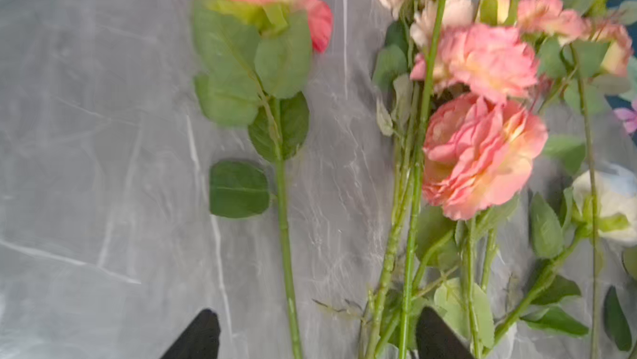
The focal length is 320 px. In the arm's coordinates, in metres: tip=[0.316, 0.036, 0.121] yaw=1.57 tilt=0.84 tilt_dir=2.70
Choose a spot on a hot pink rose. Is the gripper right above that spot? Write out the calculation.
Hot pink rose: pixel (485, 142)
Where the gripper would land: (246, 282)
Offset right in the image ~ 0.110 m
Offset up in the image ~ 0.071 m
Image right, in the arm's axes = (cos(yaw), sin(yaw)) = (cos(1.57), sin(1.57)) = (0.001, 1.000)
Image up, in the arm's axes = (-sin(yaw), cos(yaw)) = (-1.000, 0.001)
Move = offset right * image right + offset up * image up = 0.110 * (0.001, 1.000) + 0.071 * (-1.000, 0.001) = (-0.071, 0.110) m
Target = tip + move = (0.316, 0.036) + (-0.071, 0.110) = (0.245, 0.146) m
Length of the move = sqrt((-0.071)**2 + 0.110**2) = 0.131 m
Lined up (within 0.02 m)? 0.131 >= 0.02, so no
